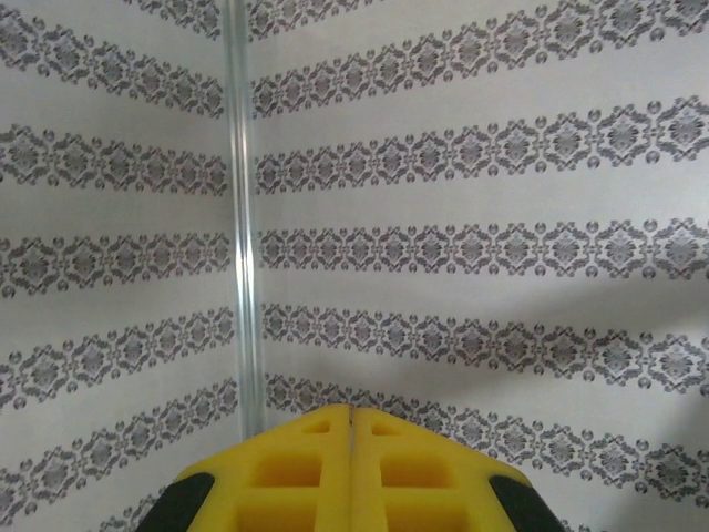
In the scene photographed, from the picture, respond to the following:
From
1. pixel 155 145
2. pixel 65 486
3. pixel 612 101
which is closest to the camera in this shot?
pixel 612 101

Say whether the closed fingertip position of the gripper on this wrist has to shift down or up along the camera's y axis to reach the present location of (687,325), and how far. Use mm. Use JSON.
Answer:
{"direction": "down", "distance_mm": 29}

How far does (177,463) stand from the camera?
2.339ft

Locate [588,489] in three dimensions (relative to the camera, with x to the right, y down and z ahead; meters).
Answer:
(0.315, 0.286, 0.562)

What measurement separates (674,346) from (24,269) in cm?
77.5

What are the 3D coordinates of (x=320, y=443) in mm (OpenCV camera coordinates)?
(-4, 30, 74)

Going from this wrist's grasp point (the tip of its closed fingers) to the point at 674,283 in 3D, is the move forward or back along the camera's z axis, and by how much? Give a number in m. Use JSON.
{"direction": "forward", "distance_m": 0.401}

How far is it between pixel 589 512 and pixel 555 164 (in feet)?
1.488

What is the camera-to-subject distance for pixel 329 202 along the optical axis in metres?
0.722

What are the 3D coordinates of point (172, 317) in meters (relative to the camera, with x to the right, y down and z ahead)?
(-0.281, 0.077, 0.699)

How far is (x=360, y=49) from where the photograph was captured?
0.662m

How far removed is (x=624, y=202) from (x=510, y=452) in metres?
0.366

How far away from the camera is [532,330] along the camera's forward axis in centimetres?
58.0

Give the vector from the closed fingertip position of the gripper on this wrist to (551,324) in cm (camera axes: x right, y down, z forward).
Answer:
(26.6, 3.7, 47.3)

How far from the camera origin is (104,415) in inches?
23.90

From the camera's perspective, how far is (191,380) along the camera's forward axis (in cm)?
73.4

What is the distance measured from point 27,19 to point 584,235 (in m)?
0.727

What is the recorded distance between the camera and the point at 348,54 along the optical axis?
674mm

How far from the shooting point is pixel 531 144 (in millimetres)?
557

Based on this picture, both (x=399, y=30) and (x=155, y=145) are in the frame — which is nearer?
(x=399, y=30)

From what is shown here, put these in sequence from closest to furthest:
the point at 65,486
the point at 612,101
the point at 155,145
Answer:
the point at 612,101 → the point at 65,486 → the point at 155,145

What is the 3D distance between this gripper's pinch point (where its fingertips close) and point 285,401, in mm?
762

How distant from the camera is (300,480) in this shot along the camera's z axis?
0.074m

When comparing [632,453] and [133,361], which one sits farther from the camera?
[133,361]

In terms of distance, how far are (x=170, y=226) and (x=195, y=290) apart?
0.382 ft

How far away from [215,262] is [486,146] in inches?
19.14
